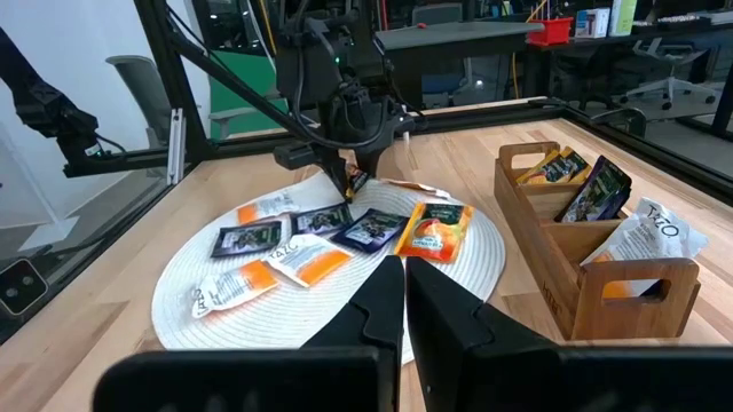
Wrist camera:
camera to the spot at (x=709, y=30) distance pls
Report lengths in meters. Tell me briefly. Close to 2.66 m.
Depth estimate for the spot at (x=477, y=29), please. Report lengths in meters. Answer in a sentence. Its depth is about 1.23 m.
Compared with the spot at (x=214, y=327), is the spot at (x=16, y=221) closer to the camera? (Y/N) N
